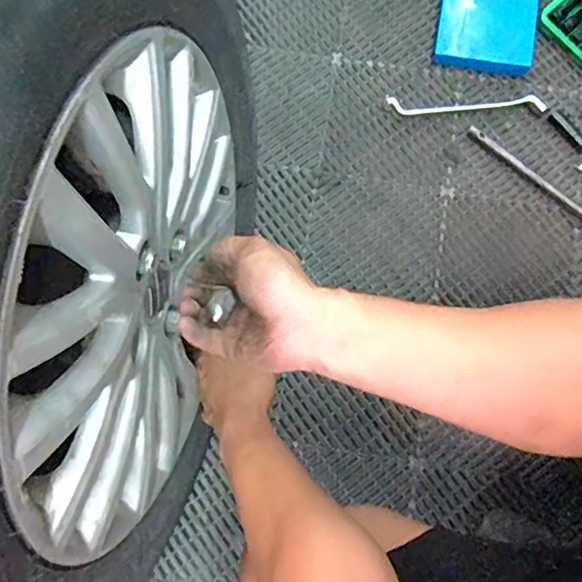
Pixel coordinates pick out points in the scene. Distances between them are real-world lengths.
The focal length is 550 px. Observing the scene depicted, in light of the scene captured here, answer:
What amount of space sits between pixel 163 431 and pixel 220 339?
0.136 meters

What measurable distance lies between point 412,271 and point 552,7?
0.483 meters

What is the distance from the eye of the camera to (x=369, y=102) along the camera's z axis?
87.7 centimetres

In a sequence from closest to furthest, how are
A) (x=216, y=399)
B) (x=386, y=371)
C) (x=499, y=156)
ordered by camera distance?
(x=386, y=371)
(x=216, y=399)
(x=499, y=156)

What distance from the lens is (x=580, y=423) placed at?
34.9cm

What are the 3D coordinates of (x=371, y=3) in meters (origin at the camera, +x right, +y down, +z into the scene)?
(0.138, -0.488, 0.917)

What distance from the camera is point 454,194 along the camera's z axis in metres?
0.835

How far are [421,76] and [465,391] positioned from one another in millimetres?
669

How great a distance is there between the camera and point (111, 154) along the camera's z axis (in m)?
0.350

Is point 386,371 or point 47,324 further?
point 386,371

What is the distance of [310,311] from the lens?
39.2cm

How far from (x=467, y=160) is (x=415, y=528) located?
1.888 ft

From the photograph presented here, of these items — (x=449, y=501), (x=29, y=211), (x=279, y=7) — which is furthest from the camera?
(x=279, y=7)

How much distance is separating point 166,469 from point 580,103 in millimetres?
812

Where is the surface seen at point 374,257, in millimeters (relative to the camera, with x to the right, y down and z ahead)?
(128, -51, 821)

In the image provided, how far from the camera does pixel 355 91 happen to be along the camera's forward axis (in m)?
0.886

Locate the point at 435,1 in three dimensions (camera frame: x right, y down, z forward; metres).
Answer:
(0.242, -0.482, 0.892)

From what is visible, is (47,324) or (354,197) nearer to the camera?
(47,324)

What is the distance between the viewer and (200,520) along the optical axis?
77.4 centimetres

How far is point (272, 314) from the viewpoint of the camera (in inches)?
15.95

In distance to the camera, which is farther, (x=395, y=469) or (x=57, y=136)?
(x=395, y=469)

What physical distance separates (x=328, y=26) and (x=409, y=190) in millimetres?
323

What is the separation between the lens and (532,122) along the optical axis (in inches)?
33.26
